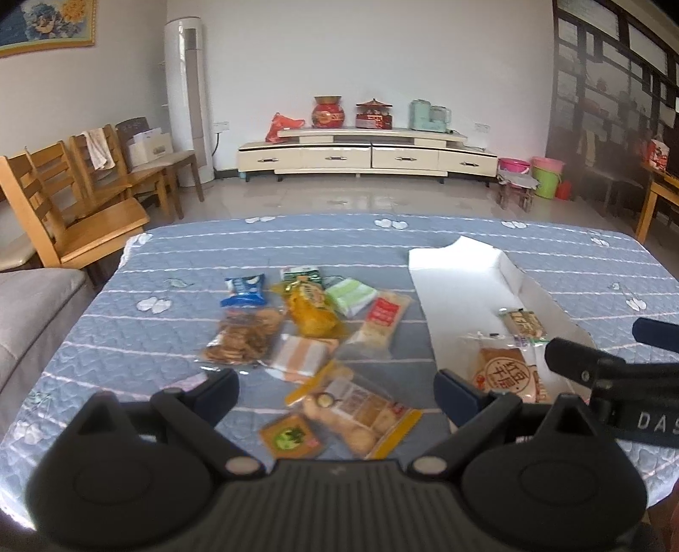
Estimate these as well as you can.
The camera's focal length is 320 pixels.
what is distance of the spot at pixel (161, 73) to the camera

The camera is 1.958 m from the spot at pixel (161, 73).

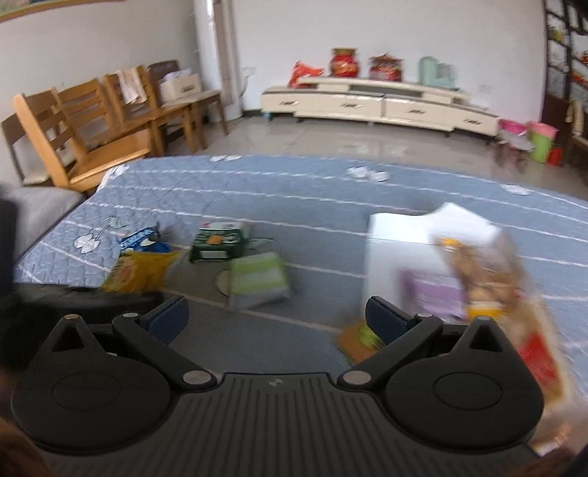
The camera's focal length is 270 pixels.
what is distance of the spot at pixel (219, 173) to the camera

The camera is 0.425 m from the spot at pixel (219, 173).

